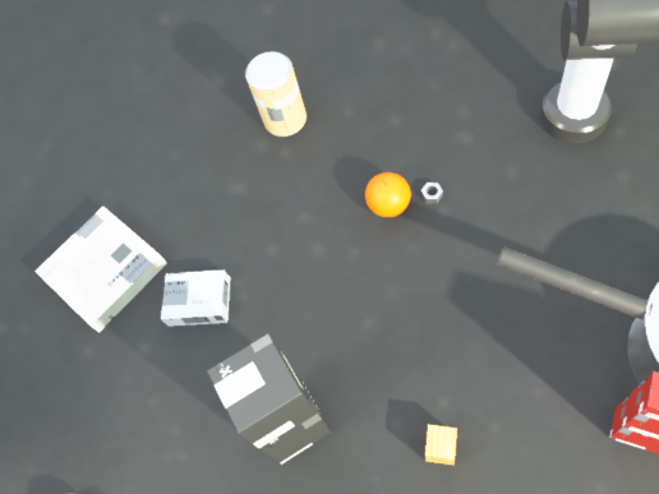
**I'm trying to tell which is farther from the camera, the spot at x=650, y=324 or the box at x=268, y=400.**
The spot at x=650, y=324

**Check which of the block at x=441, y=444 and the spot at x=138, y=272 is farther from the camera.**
The spot at x=138, y=272

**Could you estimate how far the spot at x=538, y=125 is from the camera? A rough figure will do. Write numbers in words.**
One hundred centimetres

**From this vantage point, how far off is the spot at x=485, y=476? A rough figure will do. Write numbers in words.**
Eighty-one centimetres

